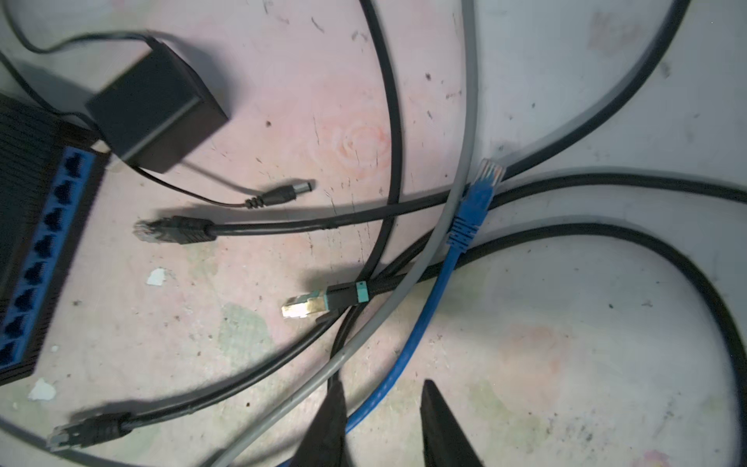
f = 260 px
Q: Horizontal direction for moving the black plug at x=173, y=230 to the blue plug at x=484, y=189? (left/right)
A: right
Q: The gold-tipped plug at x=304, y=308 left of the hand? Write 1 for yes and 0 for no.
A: 1
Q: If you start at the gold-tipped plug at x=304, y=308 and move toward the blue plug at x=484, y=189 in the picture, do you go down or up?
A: up
